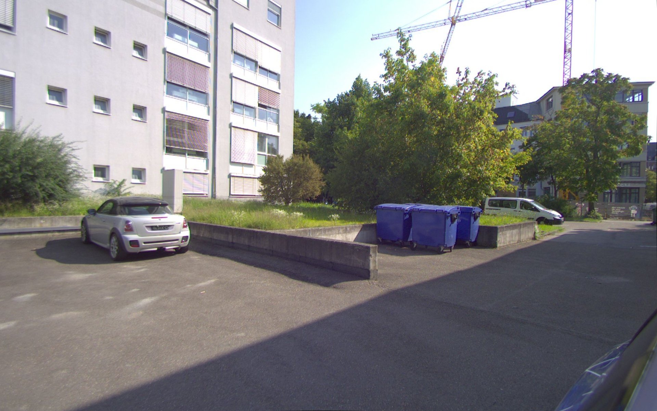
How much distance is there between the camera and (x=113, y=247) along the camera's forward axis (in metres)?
7.80

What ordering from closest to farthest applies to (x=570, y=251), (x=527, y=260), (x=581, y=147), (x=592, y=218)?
(x=527, y=260) < (x=570, y=251) < (x=592, y=218) < (x=581, y=147)

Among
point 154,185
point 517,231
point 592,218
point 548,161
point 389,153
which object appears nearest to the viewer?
point 517,231

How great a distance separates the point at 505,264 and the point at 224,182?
56.2 ft

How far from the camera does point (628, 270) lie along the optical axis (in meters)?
7.98

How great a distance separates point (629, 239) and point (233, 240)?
17249mm

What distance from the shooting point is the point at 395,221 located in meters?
10.9

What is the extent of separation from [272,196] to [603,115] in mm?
38312

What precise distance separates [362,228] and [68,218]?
906 centimetres

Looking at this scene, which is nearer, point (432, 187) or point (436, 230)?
point (436, 230)

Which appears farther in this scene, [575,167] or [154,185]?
[575,167]

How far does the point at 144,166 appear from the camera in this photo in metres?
17.5

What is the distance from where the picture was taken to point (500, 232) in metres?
11.2

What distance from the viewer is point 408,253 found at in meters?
9.29

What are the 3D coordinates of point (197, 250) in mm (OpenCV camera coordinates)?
(-3294, 1222, 8874)

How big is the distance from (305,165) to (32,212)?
12.5m

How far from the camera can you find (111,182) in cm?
1622

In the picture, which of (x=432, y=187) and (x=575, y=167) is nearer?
(x=432, y=187)

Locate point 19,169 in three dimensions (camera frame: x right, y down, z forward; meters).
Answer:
(-8.74, -0.87, 9.73)

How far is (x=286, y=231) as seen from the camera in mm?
8496

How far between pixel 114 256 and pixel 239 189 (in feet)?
48.6

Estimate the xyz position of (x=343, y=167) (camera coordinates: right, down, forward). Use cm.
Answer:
(92, -160, 1664)

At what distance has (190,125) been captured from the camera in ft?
72.0
